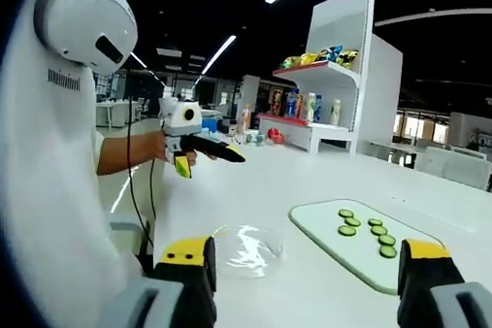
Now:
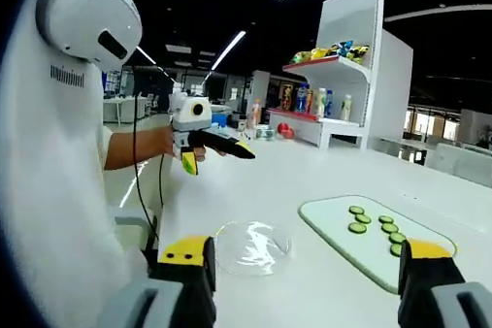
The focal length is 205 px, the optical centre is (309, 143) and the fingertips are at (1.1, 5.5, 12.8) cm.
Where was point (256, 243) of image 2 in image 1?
[247, 247]
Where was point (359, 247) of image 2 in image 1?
[349, 250]
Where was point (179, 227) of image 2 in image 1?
[171, 231]
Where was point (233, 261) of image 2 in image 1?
[224, 263]
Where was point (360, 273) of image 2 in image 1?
[351, 274]
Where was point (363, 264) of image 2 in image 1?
[353, 266]
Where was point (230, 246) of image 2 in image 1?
[222, 248]
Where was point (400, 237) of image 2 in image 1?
[389, 239]
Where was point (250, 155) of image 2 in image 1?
[241, 159]
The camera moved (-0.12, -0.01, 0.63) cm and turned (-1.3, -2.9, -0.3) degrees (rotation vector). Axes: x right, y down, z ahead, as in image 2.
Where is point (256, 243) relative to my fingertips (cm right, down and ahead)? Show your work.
In image 1: (247, 247)
Lens distortion: too large to triangulate
Estimated depth ≈ 26.2 cm
Right of the camera ≈ -7.6 cm
Down from the camera ≈ 14.4 cm
Offset = (right, down, depth) - fingertips = (-7.6, 14.4, 26.2) - (1.1, 5.5, 12.8) = (-8.7, 8.9, 13.4) cm
Would the fingertips close on that exact spot? no
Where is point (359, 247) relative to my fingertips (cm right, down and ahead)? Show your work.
In image 1: (349, 250)
Lens distortion: too large to triangulate
Estimated depth ≈ 27.7 cm
Right of the camera ≈ 7.6 cm
Down from the camera ≈ 16.0 cm
Offset = (right, down, depth) - fingertips = (7.6, 16.0, 27.7) - (1.1, 5.5, 12.8) = (6.5, 10.5, 14.9) cm
Would the fingertips close on that exact spot? no
